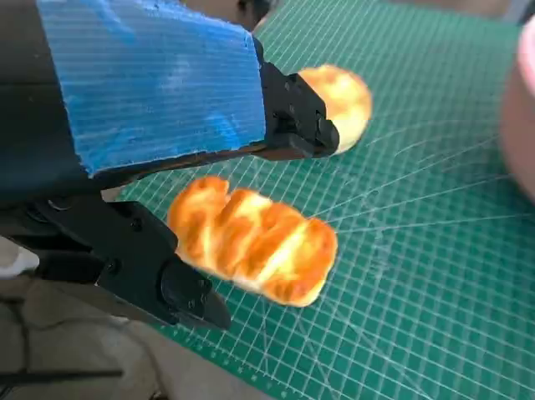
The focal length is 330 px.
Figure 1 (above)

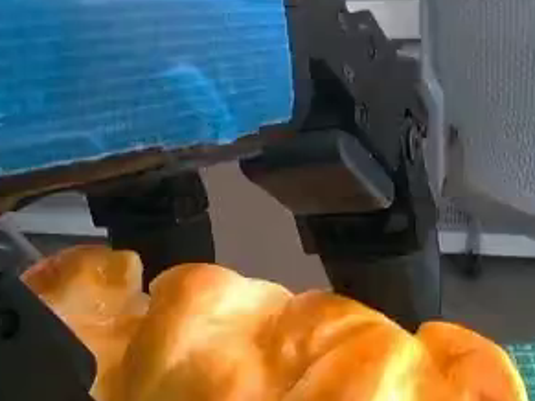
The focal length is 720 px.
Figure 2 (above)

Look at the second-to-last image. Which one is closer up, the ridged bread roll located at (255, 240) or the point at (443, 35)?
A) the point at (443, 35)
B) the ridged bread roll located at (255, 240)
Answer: B
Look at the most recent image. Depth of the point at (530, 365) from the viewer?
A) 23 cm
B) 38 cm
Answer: B
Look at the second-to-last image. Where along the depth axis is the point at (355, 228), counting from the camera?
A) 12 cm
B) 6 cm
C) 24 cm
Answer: C
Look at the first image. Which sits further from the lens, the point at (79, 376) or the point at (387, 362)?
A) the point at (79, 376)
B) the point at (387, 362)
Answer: A
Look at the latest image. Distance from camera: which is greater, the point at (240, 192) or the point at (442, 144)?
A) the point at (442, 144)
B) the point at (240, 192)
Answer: B
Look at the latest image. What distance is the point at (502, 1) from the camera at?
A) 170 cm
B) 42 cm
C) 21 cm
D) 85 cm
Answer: D
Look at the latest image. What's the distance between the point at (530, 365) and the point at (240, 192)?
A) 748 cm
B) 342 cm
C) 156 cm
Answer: C
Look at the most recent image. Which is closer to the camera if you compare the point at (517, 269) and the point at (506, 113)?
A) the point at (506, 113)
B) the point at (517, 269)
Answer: A
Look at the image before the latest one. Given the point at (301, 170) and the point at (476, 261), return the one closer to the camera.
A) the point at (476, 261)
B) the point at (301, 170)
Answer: A
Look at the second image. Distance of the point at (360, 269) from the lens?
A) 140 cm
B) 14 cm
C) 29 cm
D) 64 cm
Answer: B
